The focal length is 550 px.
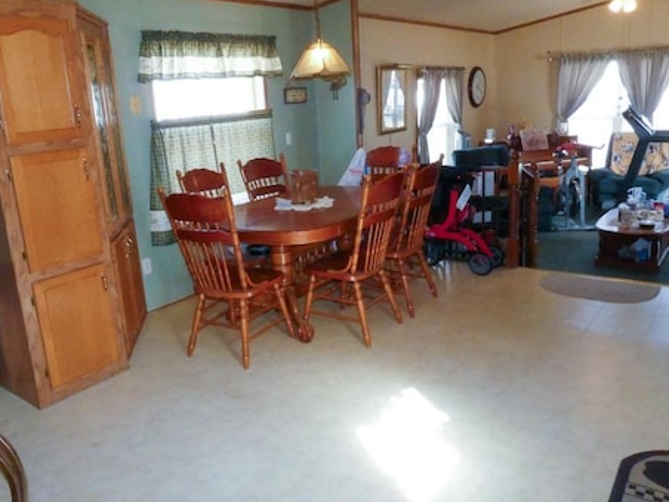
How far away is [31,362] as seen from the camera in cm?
263

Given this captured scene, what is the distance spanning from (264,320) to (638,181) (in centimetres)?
504

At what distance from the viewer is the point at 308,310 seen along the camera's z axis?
3.36m

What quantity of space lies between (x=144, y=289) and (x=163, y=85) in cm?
150

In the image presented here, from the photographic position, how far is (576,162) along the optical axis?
21.5 ft

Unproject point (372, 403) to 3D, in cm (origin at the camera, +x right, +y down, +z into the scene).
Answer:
(18, 72, 266)

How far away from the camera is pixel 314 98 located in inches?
207

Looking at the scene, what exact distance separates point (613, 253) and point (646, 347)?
1846 mm

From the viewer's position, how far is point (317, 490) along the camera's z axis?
2.07 metres

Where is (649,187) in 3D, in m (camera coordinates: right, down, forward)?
(3.56, -0.73, 6.45)

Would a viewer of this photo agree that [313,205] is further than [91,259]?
Yes

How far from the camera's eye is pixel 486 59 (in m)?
8.11

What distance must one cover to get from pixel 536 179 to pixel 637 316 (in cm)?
147

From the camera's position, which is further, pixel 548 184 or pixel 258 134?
pixel 548 184

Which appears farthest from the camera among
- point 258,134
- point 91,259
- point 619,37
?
point 619,37

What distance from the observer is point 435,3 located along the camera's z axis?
5595 millimetres

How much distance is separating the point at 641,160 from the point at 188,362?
5.50 m

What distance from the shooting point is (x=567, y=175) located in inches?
252

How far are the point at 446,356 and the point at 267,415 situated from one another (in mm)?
1085

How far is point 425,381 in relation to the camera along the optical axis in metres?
2.84

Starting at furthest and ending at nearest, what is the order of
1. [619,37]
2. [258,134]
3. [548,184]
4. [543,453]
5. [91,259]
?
[619,37], [548,184], [258,134], [91,259], [543,453]

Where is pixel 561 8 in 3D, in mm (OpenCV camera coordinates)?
(2875, -3090, 7068)

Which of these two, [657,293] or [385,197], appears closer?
[385,197]
